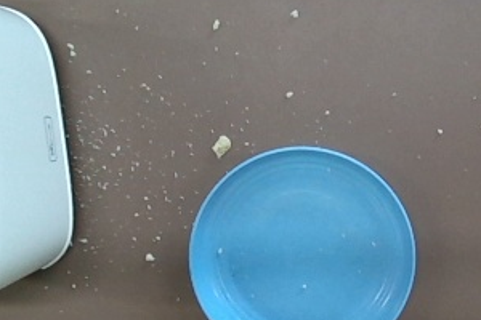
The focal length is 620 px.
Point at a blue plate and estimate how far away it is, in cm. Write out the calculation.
Location: (300, 245)
Edges: (189, 257), (414, 257)
Span in the image = 414 − 189 = 225 px
Physical span ≈ 19.7 cm
Distance = focal length × physical span / span in the image = 620 × 19.7 / 225 = 54.3 cm
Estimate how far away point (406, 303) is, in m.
0.562
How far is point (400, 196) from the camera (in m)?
0.557
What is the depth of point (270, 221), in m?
0.556
